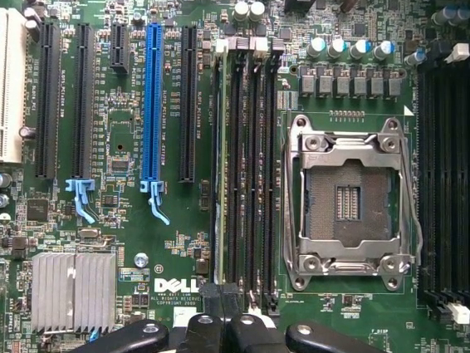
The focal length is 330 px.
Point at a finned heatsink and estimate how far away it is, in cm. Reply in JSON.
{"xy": [72, 291], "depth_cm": 18.2}
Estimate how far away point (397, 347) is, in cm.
19.3
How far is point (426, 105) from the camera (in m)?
0.197
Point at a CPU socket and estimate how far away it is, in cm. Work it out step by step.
Location: (347, 203)
Endpoints: (347, 132), (347, 275)
Apparent size = 275 - 132 = 143 px
Actual size ≈ 8.4 cm
Distance from the camera = focal length * actual size / apparent size = 330 * 8.4 / 143 = 19.4 cm
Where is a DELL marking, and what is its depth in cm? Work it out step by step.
Location: (175, 286)
Endpoints: (154, 286), (195, 286)
Apparent size = 195 - 154 = 41 px
Actual size ≈ 2.4 cm
Distance from the camera = focal length * actual size / apparent size = 330 * 2.4 / 41 = 19.3 cm
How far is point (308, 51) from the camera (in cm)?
19.6
